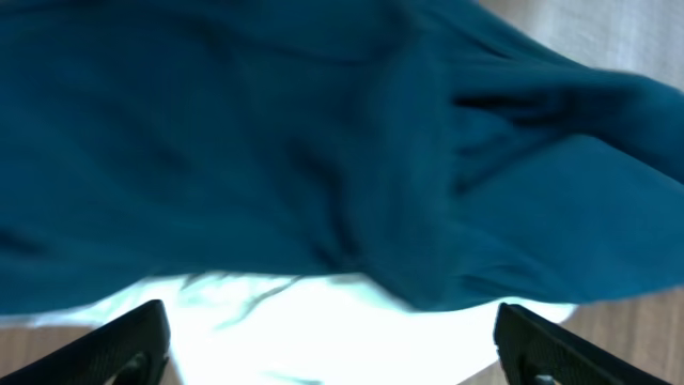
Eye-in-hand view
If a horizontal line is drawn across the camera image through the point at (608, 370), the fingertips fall above it.
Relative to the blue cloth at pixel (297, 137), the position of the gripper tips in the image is lower.
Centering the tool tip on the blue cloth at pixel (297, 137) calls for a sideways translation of 0.9 in left.
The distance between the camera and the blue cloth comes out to 7.3 in.
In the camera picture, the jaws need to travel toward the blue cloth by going up.
